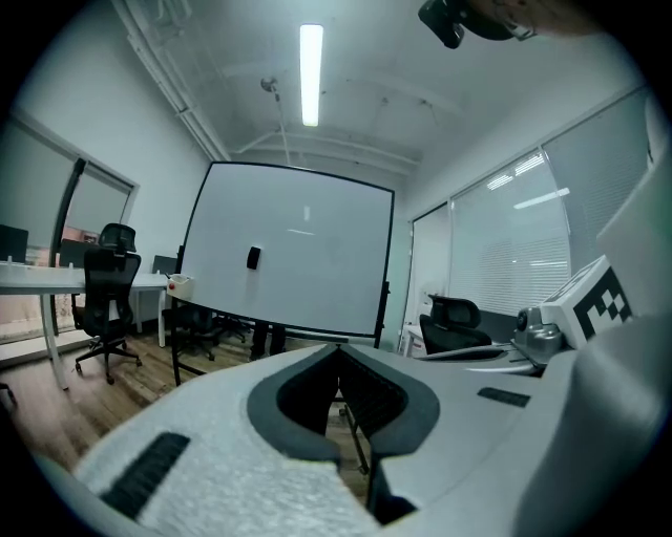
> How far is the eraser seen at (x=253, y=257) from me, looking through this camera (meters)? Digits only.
0.73
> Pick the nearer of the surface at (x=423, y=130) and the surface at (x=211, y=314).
surface at (x=211, y=314)
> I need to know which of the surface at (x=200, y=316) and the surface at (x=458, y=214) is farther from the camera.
surface at (x=458, y=214)
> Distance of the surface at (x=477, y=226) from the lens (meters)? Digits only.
1.32
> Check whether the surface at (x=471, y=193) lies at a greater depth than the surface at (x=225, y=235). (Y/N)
Y
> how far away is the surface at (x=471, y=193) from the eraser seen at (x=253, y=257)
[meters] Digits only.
2.20
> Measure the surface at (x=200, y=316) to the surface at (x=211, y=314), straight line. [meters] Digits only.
0.14
